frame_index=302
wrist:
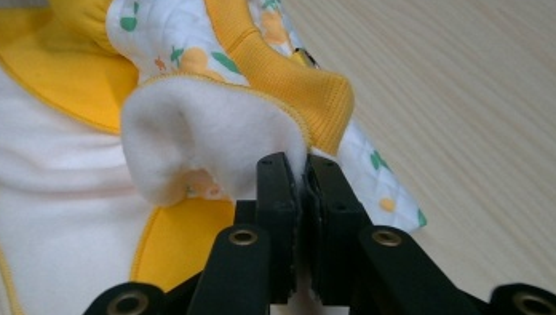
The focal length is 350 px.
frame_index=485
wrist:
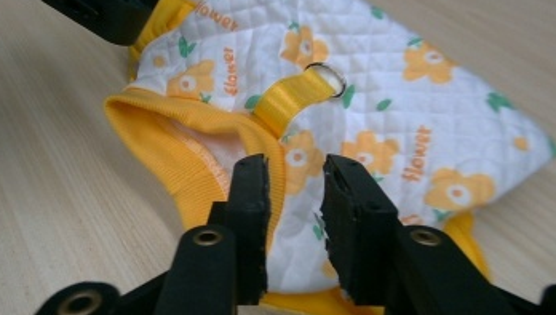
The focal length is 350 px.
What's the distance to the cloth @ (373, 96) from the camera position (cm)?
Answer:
18.0 centimetres
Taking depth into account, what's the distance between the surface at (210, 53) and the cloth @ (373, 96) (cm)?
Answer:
9.3 centimetres
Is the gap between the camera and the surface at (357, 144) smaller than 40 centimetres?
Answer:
yes
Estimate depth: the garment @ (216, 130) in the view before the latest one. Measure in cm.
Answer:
9.4 centimetres
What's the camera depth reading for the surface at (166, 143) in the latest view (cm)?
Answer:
17.7 centimetres
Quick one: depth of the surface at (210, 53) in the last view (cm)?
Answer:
19.6 centimetres
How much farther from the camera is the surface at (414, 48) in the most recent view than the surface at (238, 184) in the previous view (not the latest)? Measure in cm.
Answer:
8.4 centimetres
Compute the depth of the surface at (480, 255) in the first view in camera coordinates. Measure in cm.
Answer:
17.1 centimetres
